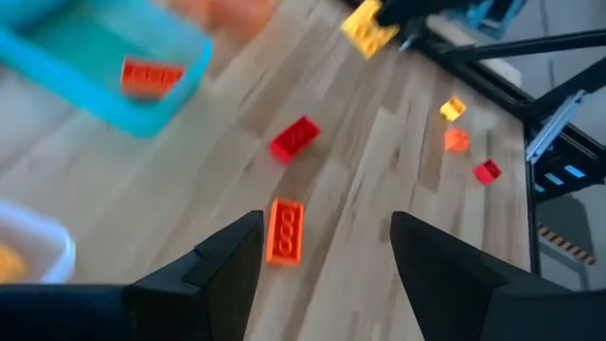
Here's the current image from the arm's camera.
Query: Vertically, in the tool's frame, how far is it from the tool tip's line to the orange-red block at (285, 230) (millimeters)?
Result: 115 millimetres down
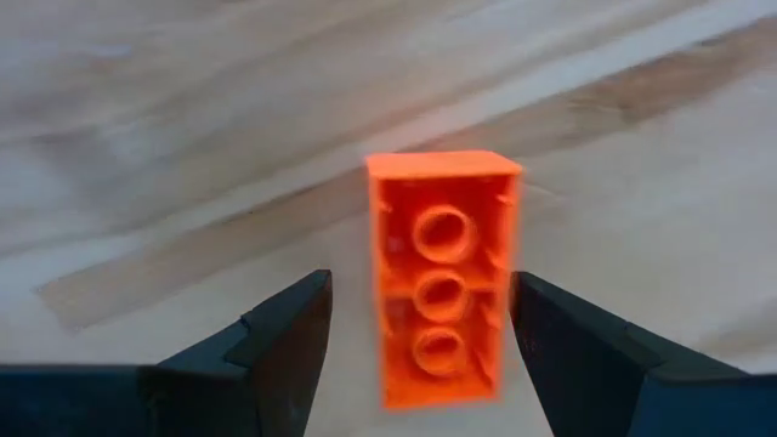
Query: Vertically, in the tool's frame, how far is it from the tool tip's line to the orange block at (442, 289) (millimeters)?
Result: 6 millimetres up
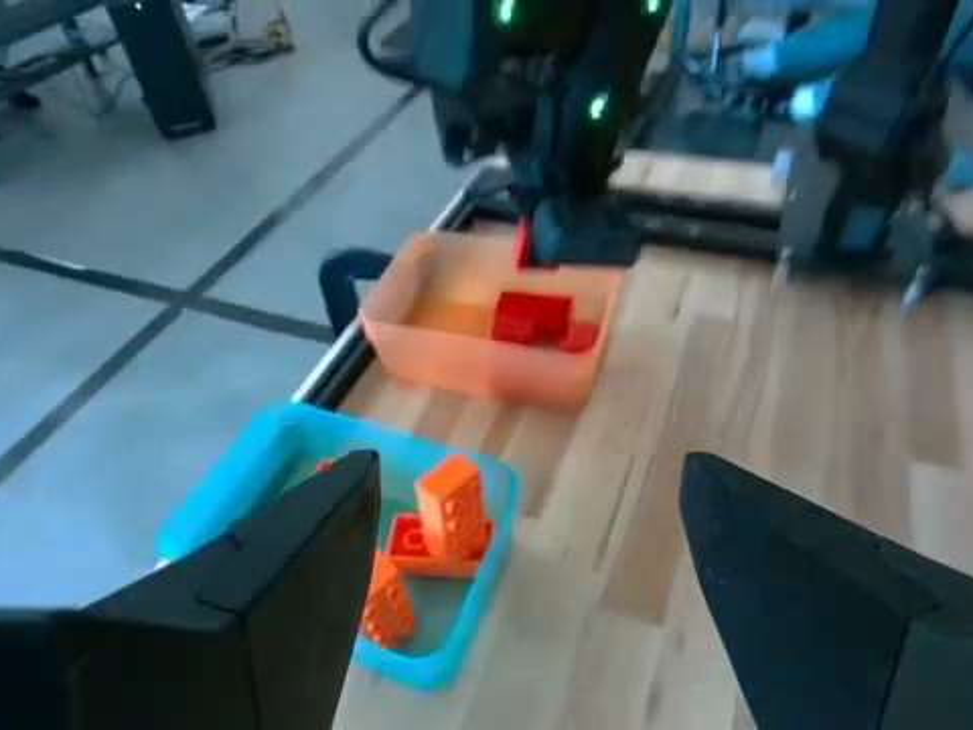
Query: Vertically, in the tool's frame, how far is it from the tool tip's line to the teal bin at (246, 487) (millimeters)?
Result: 165 millimetres down
